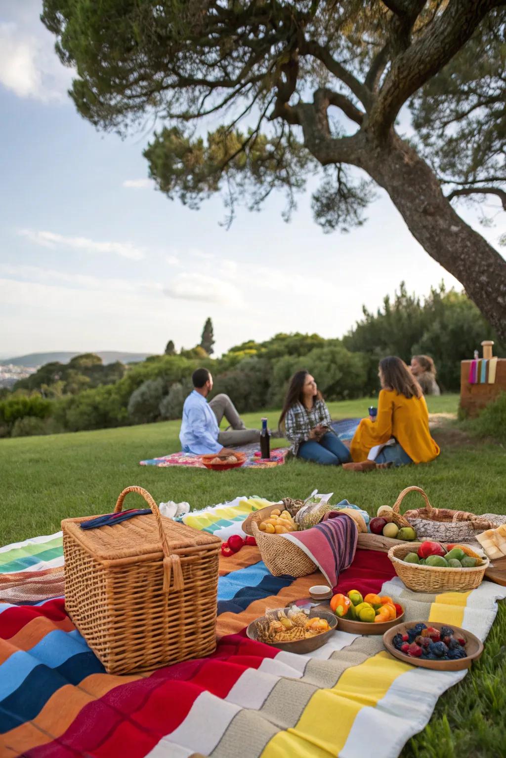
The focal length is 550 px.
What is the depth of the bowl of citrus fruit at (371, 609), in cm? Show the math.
Edges: (329, 605), (402, 619)
Physical span ~ 30.4 cm
Span in the image = sqrt((402 - 329)**2 + (619 - 605)**2) = 74 px
Distance = focal length * physical span / span in the image = 550 * 30.4 / 74 = 225.9 cm
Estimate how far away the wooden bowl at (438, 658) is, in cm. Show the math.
Edges: (382, 639), (482, 651)
Physical span ~ 35.4 cm
Span in the image = sqrt((482 - 382)**2 + (651 - 639)**2) = 101 px
Distance = focal length * physical span / span in the image = 550 * 35.4 / 101 = 192.8 cm
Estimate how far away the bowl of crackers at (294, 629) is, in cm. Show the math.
Edges: (246, 628), (334, 631)
Physical span ~ 34.3 cm
Span in the image = sqrt((334 - 246)**2 + (631 - 628)**2) = 88 px
Distance = focal length * physical span / span in the image = 550 * 34.3 / 88 = 214.4 cm
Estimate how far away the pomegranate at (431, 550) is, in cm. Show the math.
Edges: (417, 552), (445, 549)
Physical span ~ 13.7 cm
Span in the image = sqrt((445 - 417)**2 + (552 - 549)**2) = 28 px
Distance = focal length * physical span / span in the image = 550 * 13.7 / 28 = 269.1 cm
